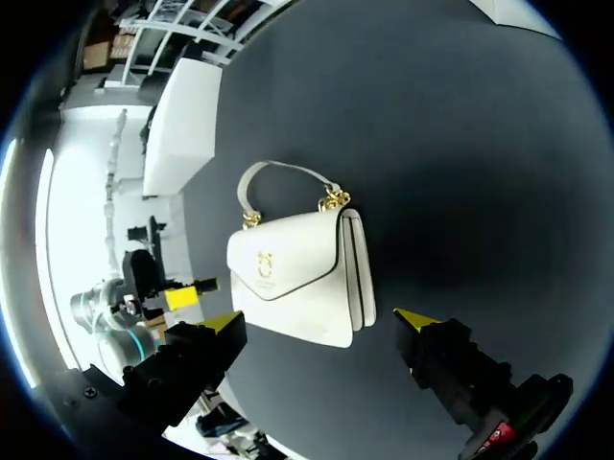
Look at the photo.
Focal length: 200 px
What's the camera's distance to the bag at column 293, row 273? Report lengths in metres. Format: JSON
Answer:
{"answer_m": 0.200}
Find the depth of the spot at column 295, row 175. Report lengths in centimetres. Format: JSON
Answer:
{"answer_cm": 26.1}
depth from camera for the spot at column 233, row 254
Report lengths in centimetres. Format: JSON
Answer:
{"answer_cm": 27.5}
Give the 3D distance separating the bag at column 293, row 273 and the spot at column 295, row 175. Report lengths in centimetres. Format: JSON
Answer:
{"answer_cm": 13.3}
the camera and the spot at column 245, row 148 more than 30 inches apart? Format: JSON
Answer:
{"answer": false}
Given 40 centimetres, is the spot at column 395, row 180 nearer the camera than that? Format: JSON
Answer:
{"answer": true}
